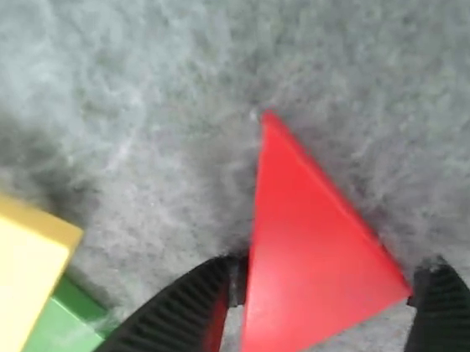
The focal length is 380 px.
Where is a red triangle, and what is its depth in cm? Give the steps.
Location: (323, 276)
Edge pixels: (252, 244), (391, 257)
Apparent size = sqrt((391 - 252)**2 + (257 - 244)**2) = 140 px
True size ~ 4.0 cm
Distance from the camera = focal length * true size / apparent size = 380 * 4.0 / 140 = 10.9 cm
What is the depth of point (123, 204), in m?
0.108
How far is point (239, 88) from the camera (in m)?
0.091
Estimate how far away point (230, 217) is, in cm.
10.9
